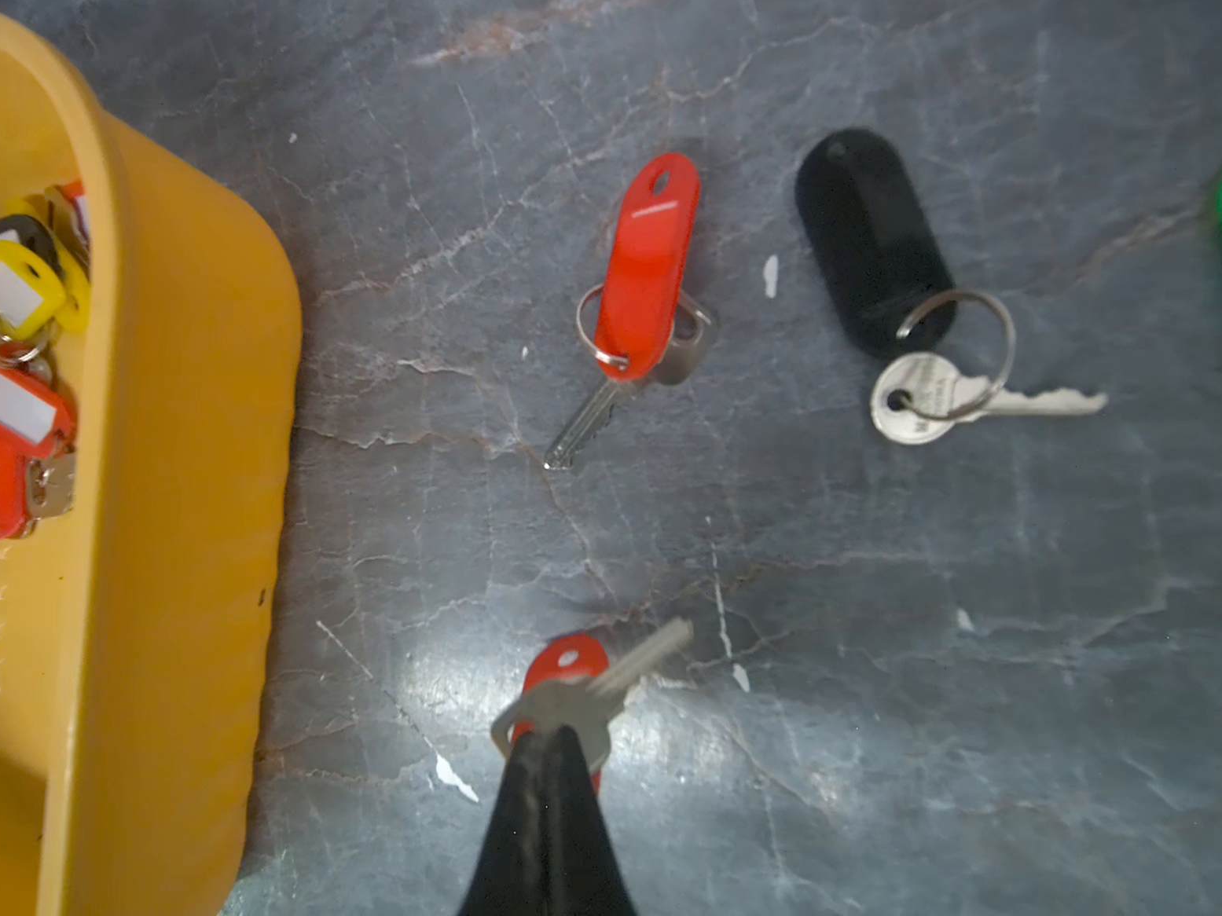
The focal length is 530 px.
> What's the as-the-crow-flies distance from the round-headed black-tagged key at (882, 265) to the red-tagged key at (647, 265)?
50 millimeters.
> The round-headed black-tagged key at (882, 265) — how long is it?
48 millimeters.
